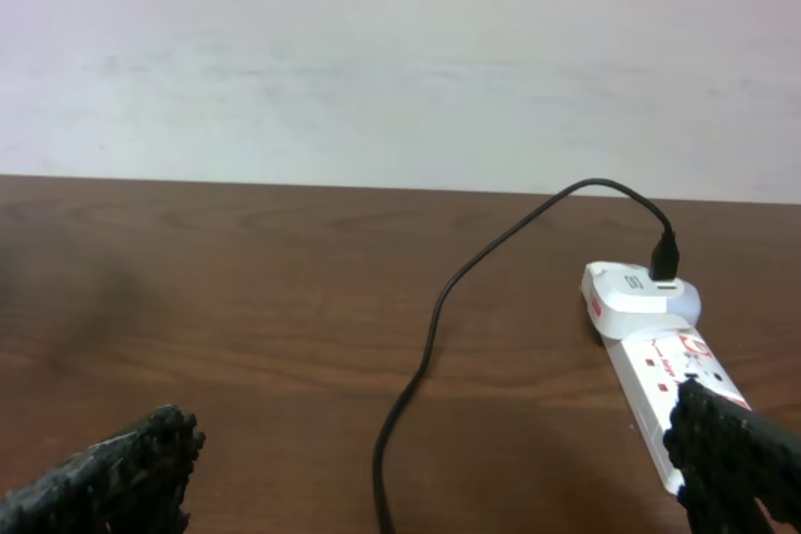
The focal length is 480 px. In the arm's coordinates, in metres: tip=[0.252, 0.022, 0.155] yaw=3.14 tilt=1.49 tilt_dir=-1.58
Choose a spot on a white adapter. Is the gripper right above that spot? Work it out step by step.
White adapter: at (643, 310)
Where the gripper would land: below the picture
Error right in the picture ≈ 0.153 m
Error up in the picture ≈ 0.200 m
Picture right, in the arm's axes = (cos(yaw), sin(yaw)) = (cos(3.14), sin(3.14)) = (-1.000, 0.002)
Picture up, in the arm's axes = (-sin(yaw), cos(yaw)) = (-0.002, -1.000)
Move = error right × picture right + error up × picture up = 0.153 × (-1.000, 0.002) + 0.200 × (-0.002, -1.000) = (-0.153, -0.200) m
New position = tip + move = (0.252, 0.022) + (-0.153, -0.200) = (0.099, -0.178) m
Distance to move = √((-0.153)² + (-0.200)²) = 0.252 m
Lined up (within 0.02 m)? 0.252 ≥ 0.02, so no
